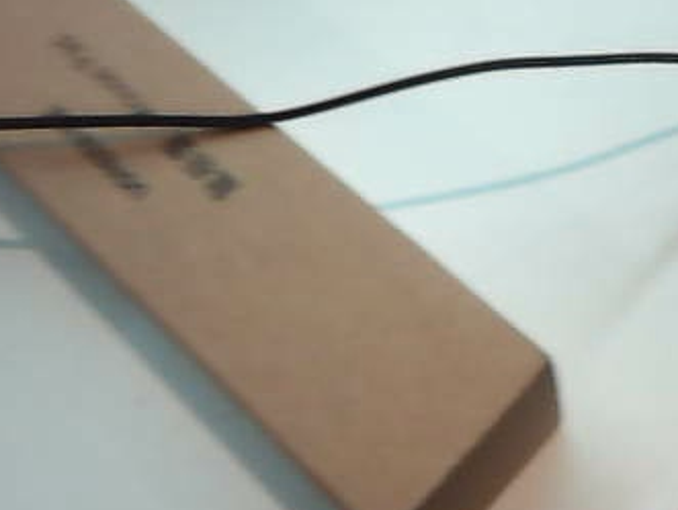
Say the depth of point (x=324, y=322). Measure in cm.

26.2

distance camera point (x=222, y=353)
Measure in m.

0.265

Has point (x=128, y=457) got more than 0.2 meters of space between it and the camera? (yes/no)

Yes.

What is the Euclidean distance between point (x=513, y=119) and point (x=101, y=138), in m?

0.149

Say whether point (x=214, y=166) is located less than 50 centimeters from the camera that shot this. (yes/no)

Yes.

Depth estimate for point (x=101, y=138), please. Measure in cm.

30.2

